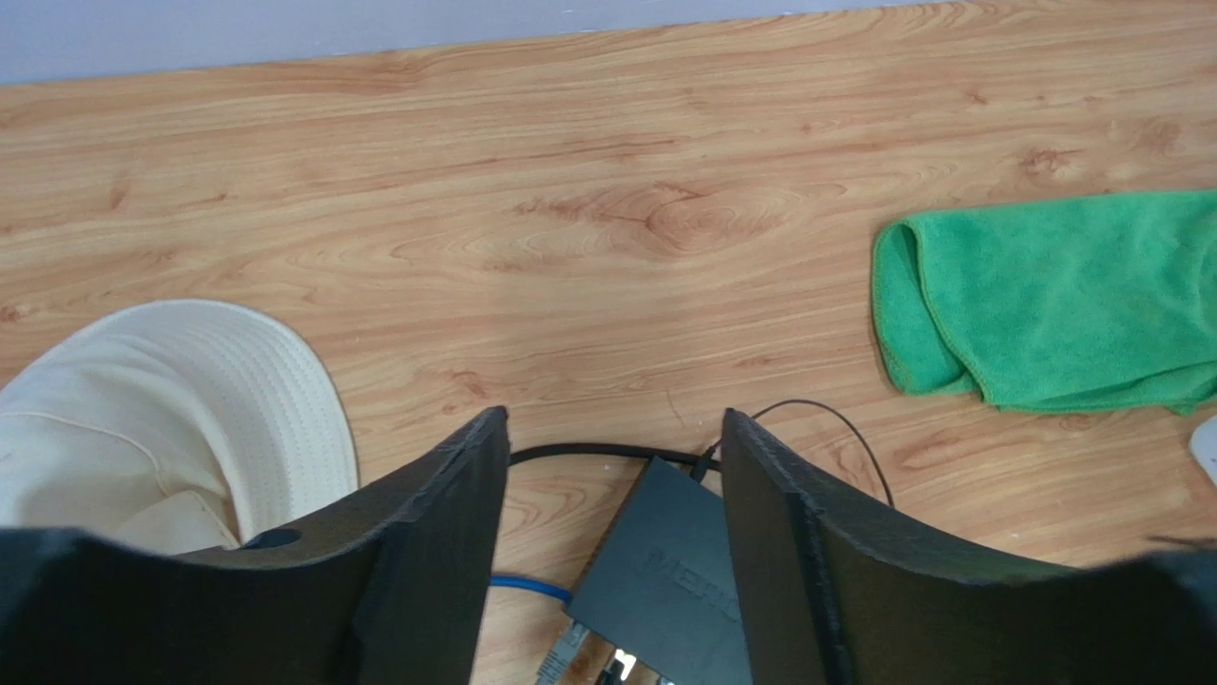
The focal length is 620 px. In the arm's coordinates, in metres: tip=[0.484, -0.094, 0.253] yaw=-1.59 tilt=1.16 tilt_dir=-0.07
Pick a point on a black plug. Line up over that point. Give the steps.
Black plug: pixel (705, 464)
Going straight down, the gripper lands at: (570, 486)
Gap right in the image ≈ 0.082 m
Gap up in the image ≈ 0.015 m
Image right, in the arm's axes = (cos(yaw), sin(yaw)) = (cos(-1.59), sin(-1.59)) = (-0.019, -1.000)
Image up, in the arm's axes = (-sin(yaw), cos(yaw)) = (1.000, -0.019)
Move = gap right × image right + gap up × image up = 0.082 × (-0.019, -1.000) + 0.015 × (1.000, -0.019) = (0.013, -0.082) m
New position = tip + move = (0.484, -0.094) + (0.013, -0.082) = (0.497, -0.176) m
Distance to move = √(0.013² + (-0.082)²) = 0.083 m
Lined up before moving (within 0.02 m)? 0.083 ≥ 0.02, so no
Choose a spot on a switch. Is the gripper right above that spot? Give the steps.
Switch: pixel (671, 571)
Going straight down, the gripper lands at: (570, 486)
Gap right in the image ≈ 0.056 m
Gap up in the image ≈ -0.046 m
Image right, in the arm's axes = (cos(yaw), sin(yaw)) = (cos(-1.59), sin(-1.59)) = (-0.019, -1.000)
Image up, in the arm's axes = (-sin(yaw), cos(yaw)) = (1.000, -0.019)
Move = gap right × image right + gap up × image up = 0.056 × (-0.019, -1.000) + (-0.046) × (1.000, -0.019) = (-0.047, -0.055) m
New position = tip + move = (0.484, -0.094) + (-0.047, -0.055) = (0.437, -0.149) m
Distance to move = √((-0.047)² + (-0.055)²) = 0.072 m
Lined up (within 0.02 m)? 0.072 ≥ 0.02, so no
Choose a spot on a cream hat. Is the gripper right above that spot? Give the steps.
Cream hat: pixel (172, 414)
Going straight down, the gripper lands at: (570, 486)
Gap right in the image ≈ -0.196 m
Gap up in the image ≈ 0.025 m
Image right, in the arm's axes = (cos(yaw), sin(yaw)) = (cos(-1.59), sin(-1.59)) = (-0.019, -1.000)
Image up, in the arm's axes = (-sin(yaw), cos(yaw)) = (1.000, -0.019)
Move = gap right × image right + gap up × image up = -0.196 × (-0.019, -1.000) + 0.025 × (1.000, -0.019) = (0.029, 0.196) m
New position = tip + move = (0.484, -0.094) + (0.029, 0.196) = (0.513, 0.102) m
Distance to move = √(0.029² + 0.196²) = 0.198 m
Lined up (within 0.02 m)? 0.198 ≥ 0.02, so no
